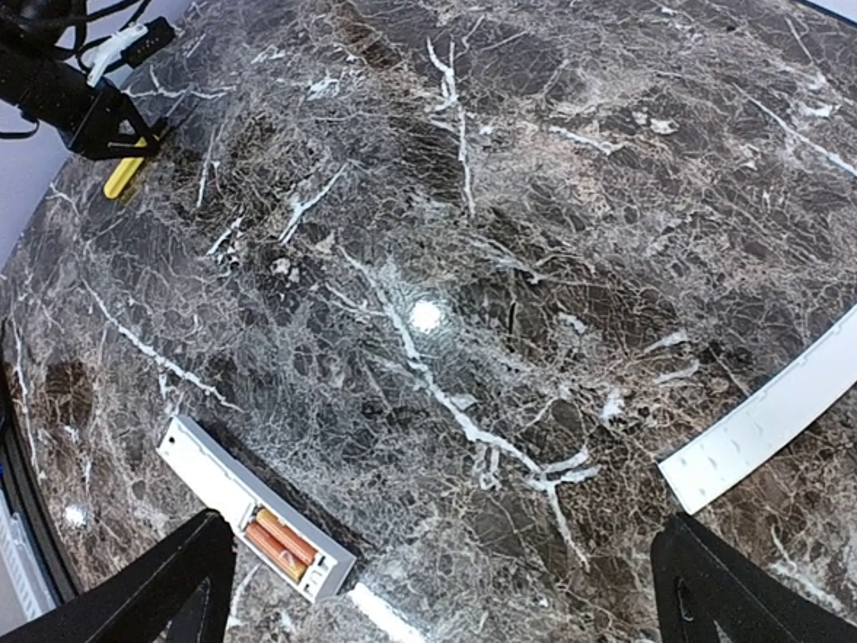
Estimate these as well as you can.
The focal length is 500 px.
<question>tool tip to the batteries seen at <280, 541>, in tool frame
Give it in cm. Roughly is fine.</question>
<answer>left 9, down 13 and forward 9</answer>
<question>Left/right offset of the thin flat white cover strip seen at <786, 403> with respect to the end effector (cm)? Roughly is fine.</question>
<answer>right 16</answer>
<question>How far must I push the gripper forward so the fingertips line up with the thin flat white cover strip seen at <786, 403> (cm)? Roughly is fine.</question>
<answer>9</answer>
